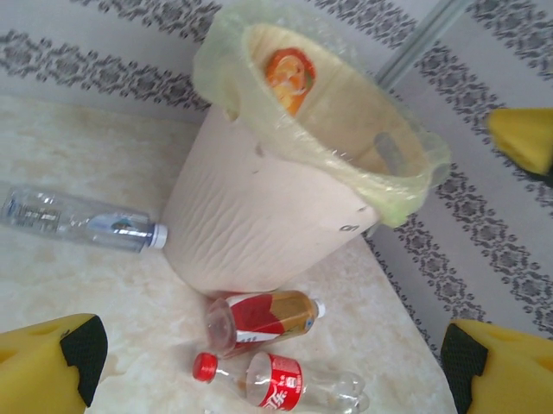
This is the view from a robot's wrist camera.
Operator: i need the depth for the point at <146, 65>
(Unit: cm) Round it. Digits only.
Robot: 56
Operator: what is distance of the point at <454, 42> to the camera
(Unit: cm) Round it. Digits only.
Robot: 71
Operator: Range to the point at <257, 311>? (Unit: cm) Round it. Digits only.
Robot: 43
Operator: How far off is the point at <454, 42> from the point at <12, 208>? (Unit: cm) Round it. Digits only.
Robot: 83
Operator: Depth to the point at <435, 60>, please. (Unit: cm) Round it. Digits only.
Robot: 74
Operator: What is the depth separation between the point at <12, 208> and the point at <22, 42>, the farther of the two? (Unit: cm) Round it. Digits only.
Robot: 8
